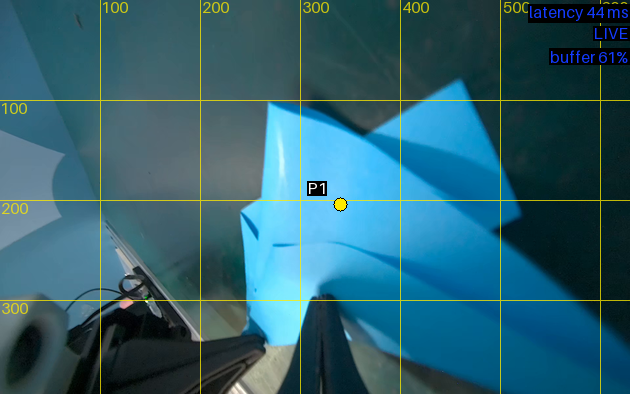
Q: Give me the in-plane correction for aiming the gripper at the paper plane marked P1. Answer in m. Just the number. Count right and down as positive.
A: (0.009, -0.050)
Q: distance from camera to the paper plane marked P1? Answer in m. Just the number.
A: 0.071
